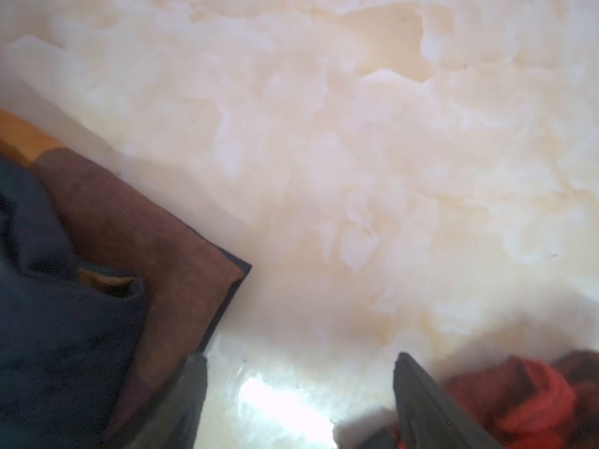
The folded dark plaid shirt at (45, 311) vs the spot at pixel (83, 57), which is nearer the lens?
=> folded dark plaid shirt at (45, 311)
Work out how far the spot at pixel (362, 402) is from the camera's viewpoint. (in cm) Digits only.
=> 10.9
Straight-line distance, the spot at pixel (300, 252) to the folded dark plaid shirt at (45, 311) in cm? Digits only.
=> 7.9
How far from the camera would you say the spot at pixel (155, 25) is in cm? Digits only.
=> 10.4
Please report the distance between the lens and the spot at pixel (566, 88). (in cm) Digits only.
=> 10.4
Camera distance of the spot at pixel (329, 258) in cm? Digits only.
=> 10.7
